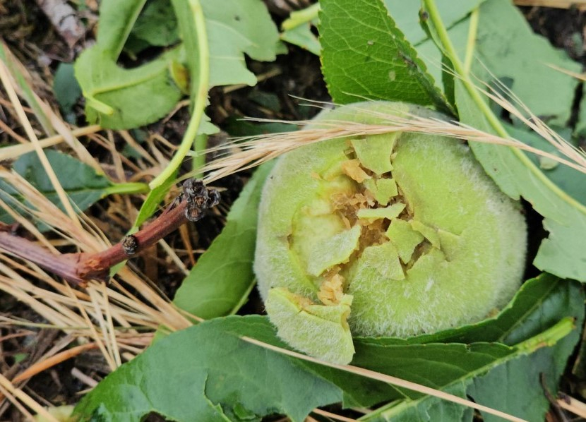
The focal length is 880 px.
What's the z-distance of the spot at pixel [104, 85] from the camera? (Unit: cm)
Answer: Looks like 18.4 cm.
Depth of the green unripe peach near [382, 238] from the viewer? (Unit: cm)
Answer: Roughly 14.7 cm from the viewpoint.
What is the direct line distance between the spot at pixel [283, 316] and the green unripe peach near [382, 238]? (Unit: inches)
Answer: roughly 0.8 in
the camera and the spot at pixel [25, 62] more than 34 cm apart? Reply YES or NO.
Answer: NO
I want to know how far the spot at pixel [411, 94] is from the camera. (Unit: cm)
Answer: Maybe 16.2 cm.
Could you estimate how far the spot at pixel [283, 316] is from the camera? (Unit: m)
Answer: It's 0.148 m away.
